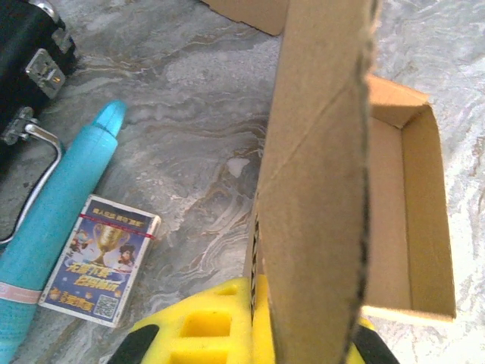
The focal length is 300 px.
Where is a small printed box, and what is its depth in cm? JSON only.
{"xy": [89, 283], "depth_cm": 22.3}
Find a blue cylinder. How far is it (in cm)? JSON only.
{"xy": [29, 258], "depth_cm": 21.0}
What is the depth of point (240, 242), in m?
0.263
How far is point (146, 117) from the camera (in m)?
0.290
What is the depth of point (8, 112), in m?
0.233
